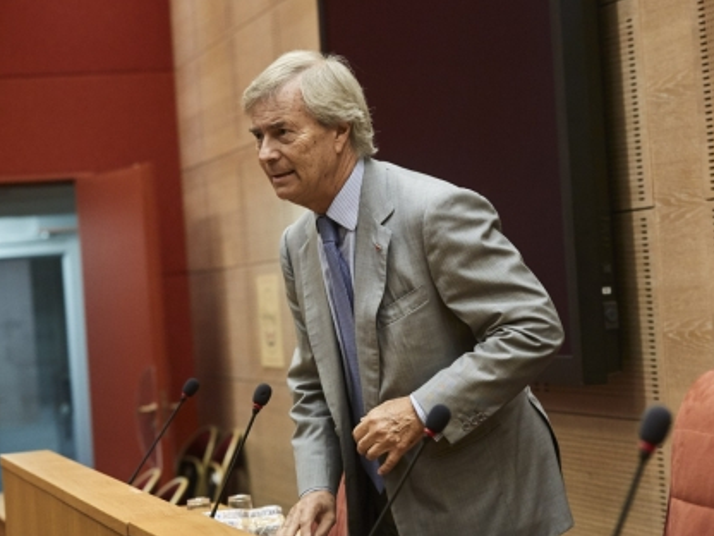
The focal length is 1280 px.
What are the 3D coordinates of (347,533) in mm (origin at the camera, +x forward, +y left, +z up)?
(2455, 18, -508)

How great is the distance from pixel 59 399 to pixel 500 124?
18.6 ft

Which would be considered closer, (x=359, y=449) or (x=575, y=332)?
(x=359, y=449)

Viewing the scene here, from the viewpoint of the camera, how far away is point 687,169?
2.99 m

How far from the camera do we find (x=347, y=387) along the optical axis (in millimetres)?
2411

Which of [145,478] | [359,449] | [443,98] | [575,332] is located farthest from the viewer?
[145,478]

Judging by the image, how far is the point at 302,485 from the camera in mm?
2377

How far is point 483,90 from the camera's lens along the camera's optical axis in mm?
3623

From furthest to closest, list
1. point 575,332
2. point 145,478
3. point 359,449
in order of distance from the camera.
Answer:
point 145,478 → point 575,332 → point 359,449

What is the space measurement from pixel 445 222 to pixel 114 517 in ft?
2.45

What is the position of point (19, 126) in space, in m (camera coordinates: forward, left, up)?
(6.73, 1.77, 0.74)

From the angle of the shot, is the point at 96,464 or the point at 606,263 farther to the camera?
the point at 96,464

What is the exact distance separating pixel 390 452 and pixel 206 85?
4689mm

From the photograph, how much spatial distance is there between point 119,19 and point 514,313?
5.22 m

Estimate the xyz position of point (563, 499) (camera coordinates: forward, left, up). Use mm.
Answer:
(2296, -371, -415)

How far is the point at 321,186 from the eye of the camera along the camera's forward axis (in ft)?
7.66

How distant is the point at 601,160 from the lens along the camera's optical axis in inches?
127

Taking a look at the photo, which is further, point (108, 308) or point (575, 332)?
point (108, 308)

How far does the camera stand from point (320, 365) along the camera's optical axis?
7.85ft

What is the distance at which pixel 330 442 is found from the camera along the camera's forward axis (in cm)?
246

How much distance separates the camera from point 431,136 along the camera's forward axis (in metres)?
3.93

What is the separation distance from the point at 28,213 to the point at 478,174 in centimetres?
526

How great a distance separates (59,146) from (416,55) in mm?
3269
